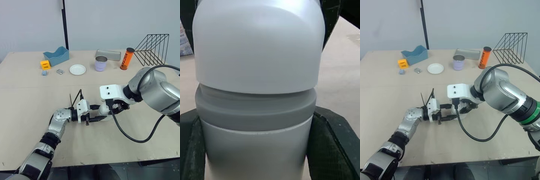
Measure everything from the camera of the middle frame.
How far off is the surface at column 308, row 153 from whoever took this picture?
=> 8.8 cm from the camera.
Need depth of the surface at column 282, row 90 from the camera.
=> I'd estimate 6.6 cm.
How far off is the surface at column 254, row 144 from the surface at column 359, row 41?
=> I'd say 34.2 cm.
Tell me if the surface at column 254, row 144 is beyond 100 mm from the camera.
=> nope
